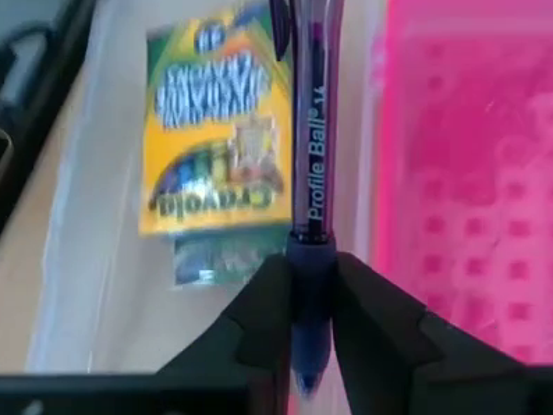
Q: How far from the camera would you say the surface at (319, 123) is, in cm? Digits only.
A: 9
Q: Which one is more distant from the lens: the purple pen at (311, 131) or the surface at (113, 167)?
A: surface at (113, 167)
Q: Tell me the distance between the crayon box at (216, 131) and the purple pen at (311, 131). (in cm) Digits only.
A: 10
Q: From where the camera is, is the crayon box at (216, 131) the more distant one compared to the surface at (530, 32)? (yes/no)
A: No.
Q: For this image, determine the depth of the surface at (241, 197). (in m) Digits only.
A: 0.17
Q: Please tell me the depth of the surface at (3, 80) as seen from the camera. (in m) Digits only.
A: 0.23
